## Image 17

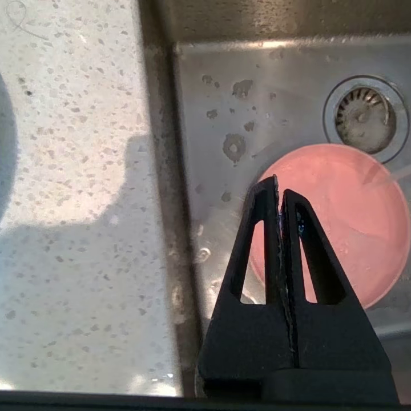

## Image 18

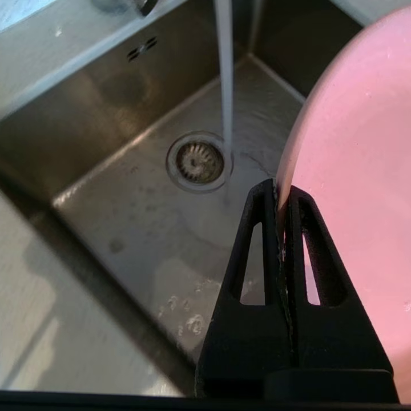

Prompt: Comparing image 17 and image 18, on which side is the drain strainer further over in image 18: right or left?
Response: left

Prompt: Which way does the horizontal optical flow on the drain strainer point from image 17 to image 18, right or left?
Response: left

